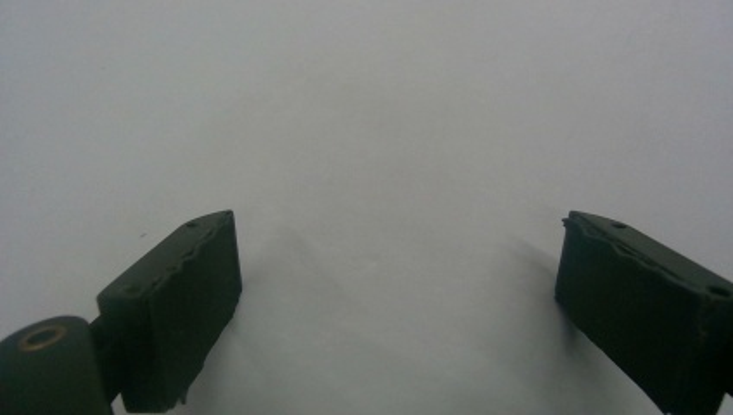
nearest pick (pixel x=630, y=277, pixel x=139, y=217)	Pixel x=630, y=277.
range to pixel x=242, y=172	11.9 cm.
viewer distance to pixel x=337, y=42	14.6 cm.
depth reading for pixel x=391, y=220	11.1 cm.
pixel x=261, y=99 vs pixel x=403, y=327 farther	Pixel x=261, y=99.
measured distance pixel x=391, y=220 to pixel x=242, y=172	5.0 cm.
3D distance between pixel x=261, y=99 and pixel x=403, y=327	9.2 cm.
